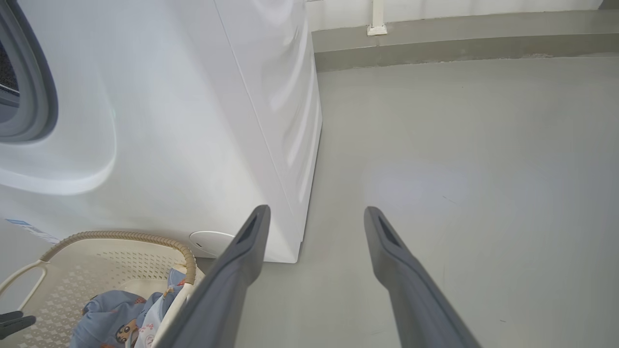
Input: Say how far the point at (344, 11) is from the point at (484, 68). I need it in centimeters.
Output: 52.6cm
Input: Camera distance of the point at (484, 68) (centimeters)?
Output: Somewhere near 73.6cm.
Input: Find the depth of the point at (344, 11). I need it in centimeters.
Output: 88.8cm from the camera.
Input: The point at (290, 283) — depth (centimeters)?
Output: 39.3cm or so.
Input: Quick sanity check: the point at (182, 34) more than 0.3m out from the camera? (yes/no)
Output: no
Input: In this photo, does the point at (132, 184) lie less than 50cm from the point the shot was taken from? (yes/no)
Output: yes
